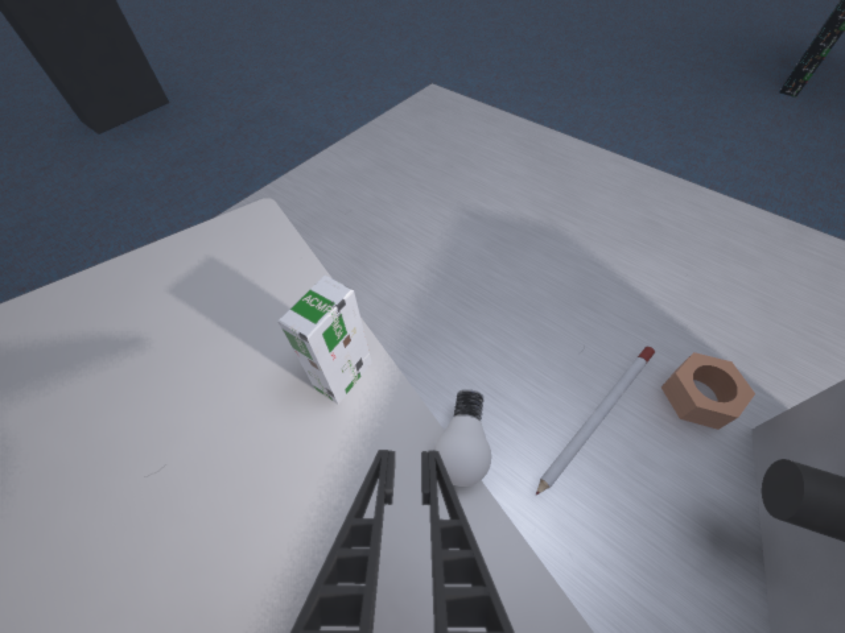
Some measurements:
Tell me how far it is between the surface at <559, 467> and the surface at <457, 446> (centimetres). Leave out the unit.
7
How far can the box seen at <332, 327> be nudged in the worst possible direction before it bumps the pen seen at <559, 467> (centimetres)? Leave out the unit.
13
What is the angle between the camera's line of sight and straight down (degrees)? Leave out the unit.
35
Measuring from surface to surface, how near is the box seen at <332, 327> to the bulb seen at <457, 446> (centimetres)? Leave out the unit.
6
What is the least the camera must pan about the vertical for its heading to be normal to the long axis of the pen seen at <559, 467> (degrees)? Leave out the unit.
45
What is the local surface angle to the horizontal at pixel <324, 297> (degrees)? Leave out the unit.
0
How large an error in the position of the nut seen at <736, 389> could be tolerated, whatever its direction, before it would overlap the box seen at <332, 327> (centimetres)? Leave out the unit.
19
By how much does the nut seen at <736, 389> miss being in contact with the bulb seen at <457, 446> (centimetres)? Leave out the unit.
12
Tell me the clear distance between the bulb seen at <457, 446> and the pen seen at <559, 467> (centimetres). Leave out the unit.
3
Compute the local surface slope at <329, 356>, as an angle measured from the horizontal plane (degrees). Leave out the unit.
90
